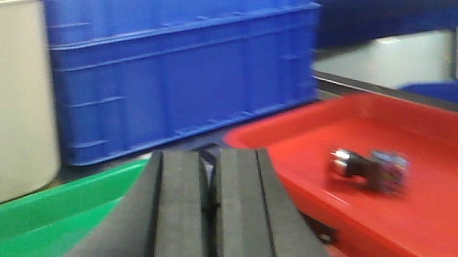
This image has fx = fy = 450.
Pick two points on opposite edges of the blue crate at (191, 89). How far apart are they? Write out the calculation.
Physical size ≈ 16.2 cm
Opposite edges: (180, 26), (199, 132)
Size in the image = √((199 − 180)² + (132 − 26)²) = 108 px
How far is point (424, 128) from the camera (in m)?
0.585
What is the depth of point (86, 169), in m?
0.590
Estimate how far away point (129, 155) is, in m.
0.617
